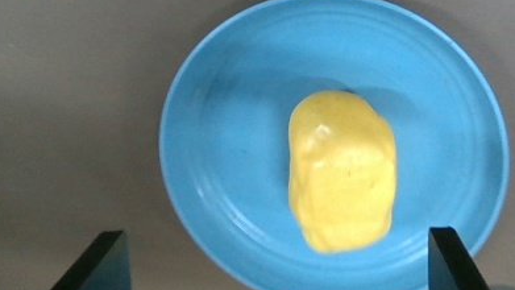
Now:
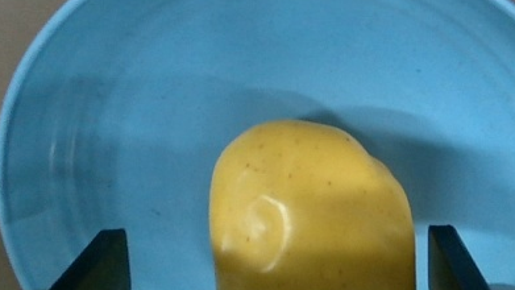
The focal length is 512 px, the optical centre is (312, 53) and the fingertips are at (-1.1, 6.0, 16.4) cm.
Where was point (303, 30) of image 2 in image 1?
[336, 44]
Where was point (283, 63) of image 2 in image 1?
[324, 62]
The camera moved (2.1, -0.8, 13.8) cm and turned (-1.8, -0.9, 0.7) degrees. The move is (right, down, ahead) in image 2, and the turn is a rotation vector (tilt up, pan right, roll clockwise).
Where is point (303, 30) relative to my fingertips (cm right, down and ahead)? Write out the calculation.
Match in image 1: (336, 44)
Lens distortion: small
Corrected for the turn = (336, 44) rotated by (1.8, 0.9, -0.7) degrees = (344, 28)
Shift in x = 344 − 303 = 41 px
Pixels from centre = 344 − 312 = 32 px
Depth = (focal length × move right − pixels from centre × move ahead) ÷ shift = (512 × 2.1 − 32 × 13.8) ÷ 41 = (1075.2 − 441.6) ÷ 41 = 633.6 ÷ 41 = 15.5 cm
Right of the camera = (x − centre x) × depth ÷ focal length = (303 − 312) × 15.5 ÷ 512 = -0.3 cm
Down from the camera = (y − centre y) × depth ÷ focal length = (30 − 53) × 15.5 ÷ 512 = -0.7 cm
Offset = (right, down, depth) − fingertips = (-0.3, -0.7, 15.5) − (-1.1, 6.0, 16.4) = (0.8, -6.7, -0.9) cm
If I closed now, would that point be between the fingertips? no
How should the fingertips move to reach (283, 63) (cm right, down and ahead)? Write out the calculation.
Match in image 1: (324, 62)
Lens distortion: small
Corrected for the turn = (324, 62) rotated by (1.8, 0.9, -0.7) degrees = (332, 46)
Shift in x = 332 − 283 = 49 px
Pixels from centre = 332 − 312 = 20 px
Depth = (focal length × move right − pixels from centre × move ahead) ÷ shift = (512 × 2.1 − 20 × 13.8) ÷ 49 = (1075.2 − 276) ÷ 49 = 799.2 ÷ 49 = 16.3 cm
Right of the camera = (x − centre x) × depth ÷ focal length = (283 − 312) × 16.3 ÷ 512 = -0.9 cm
Down from the camera = (y − centre y) × depth ÷ focal length = (63 − 53) × 16.3 ÷ 512 = 0.3 cm
Offset = (right, down, depth) − fingertips = (-0.9, 0.3, 16.3) − (-1.1, 6.0, 16.4) = (0.2, -5.7, -0.1) cm
If I closed now, would that point be between the fingertips? no
